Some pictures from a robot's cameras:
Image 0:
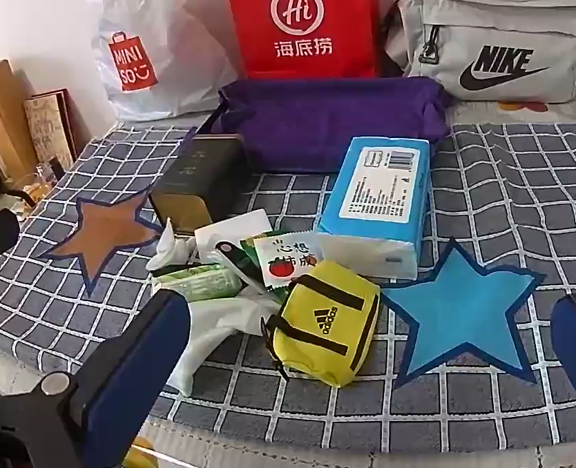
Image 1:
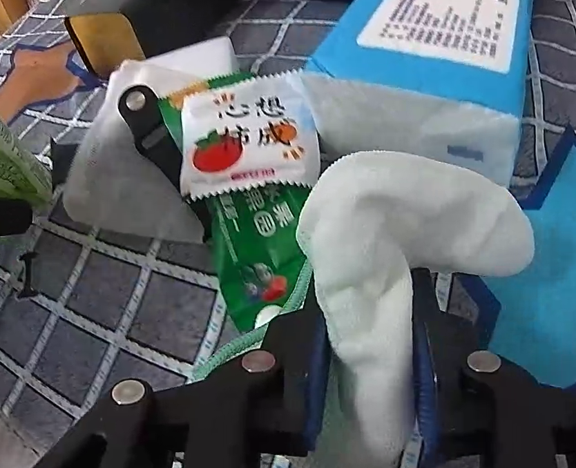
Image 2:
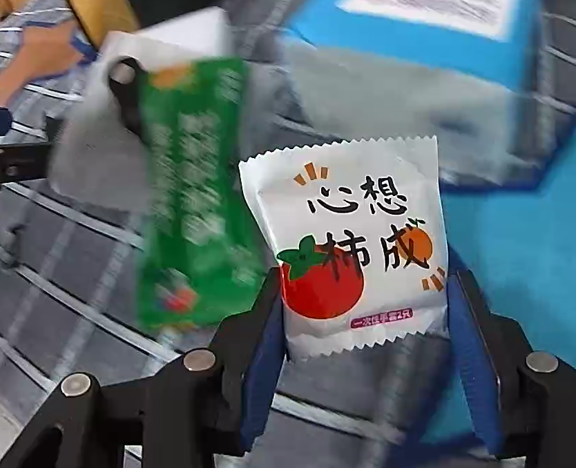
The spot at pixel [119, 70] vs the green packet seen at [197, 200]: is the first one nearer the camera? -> No
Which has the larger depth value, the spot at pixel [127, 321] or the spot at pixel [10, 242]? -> The spot at pixel [10, 242]
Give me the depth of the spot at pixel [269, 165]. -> 12.9 cm
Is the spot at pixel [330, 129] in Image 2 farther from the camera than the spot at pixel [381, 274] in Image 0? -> No
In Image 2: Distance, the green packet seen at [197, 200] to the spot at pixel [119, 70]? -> 9.1 cm
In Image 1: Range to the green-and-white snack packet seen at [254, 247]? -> 17.8 cm
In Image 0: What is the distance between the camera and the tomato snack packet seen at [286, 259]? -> 39.7 cm
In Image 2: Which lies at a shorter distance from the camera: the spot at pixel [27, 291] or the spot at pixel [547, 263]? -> The spot at pixel [547, 263]
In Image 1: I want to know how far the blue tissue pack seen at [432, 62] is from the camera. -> 14.7 cm
